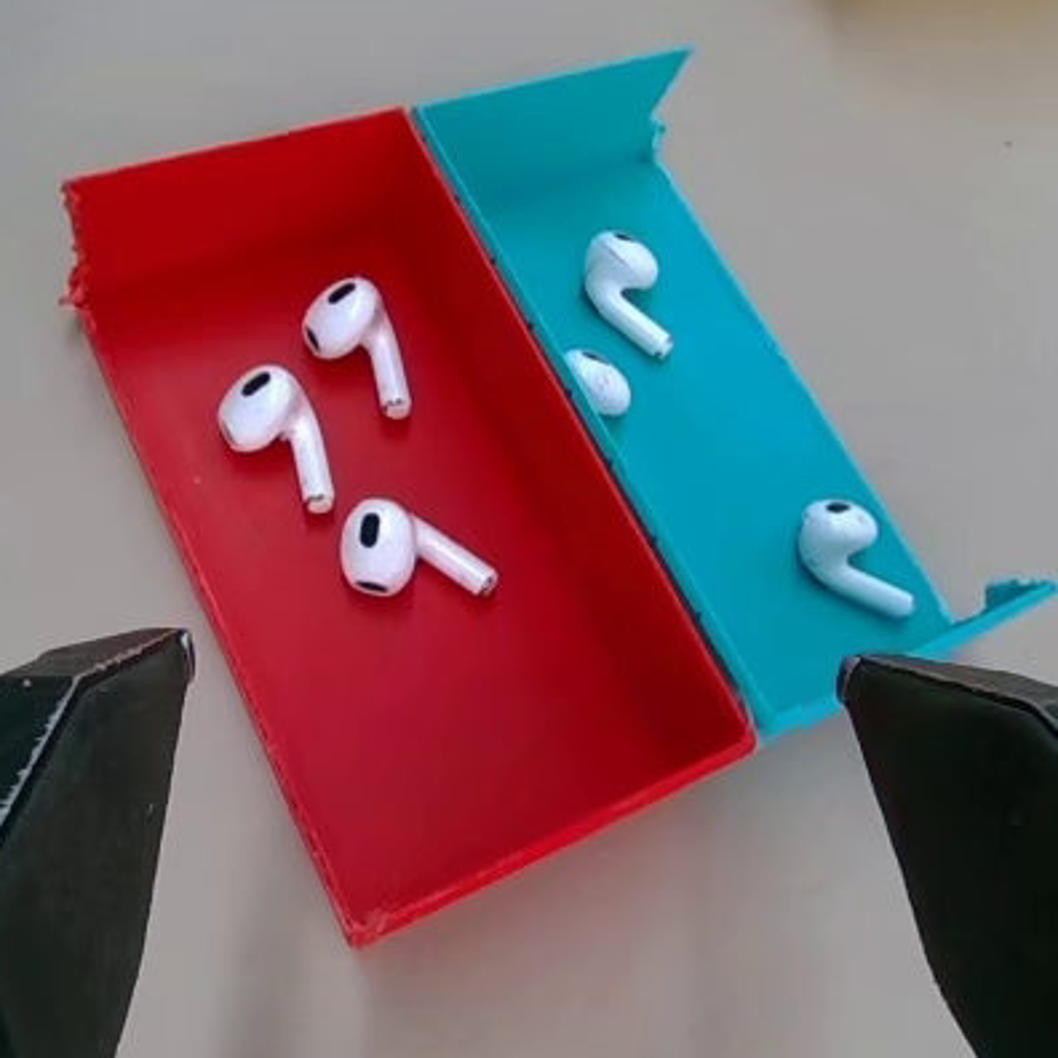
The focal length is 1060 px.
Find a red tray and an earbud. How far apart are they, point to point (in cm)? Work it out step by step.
Red tray: pixel (455, 733), depth ≈ 20.4 cm
Earbud: pixel (265, 410), depth ≈ 21.2 cm
Difference across the image ≈ 7.4 cm
Depth difference = 21.2 − 20.4 = 0.8 cm
Total distance = √(difference across the image² + depth difference²) = √(7.4² + 0.8²) = 7.4 cm
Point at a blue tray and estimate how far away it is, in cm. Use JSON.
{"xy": [722, 450], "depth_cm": 24.3}
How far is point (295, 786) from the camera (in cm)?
19.4
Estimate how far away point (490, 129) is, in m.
0.240
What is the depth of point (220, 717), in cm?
19.9
